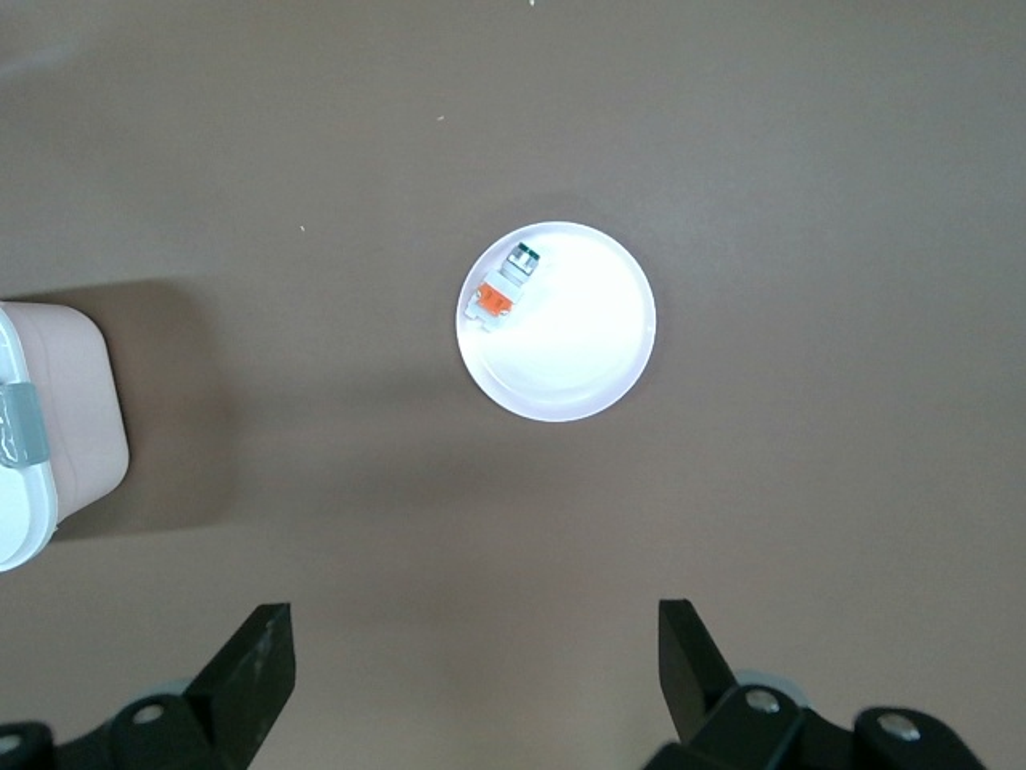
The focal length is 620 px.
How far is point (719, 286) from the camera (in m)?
0.58
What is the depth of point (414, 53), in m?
0.56
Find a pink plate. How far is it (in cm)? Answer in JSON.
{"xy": [593, 355], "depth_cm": 59.3}
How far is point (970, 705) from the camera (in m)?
0.62
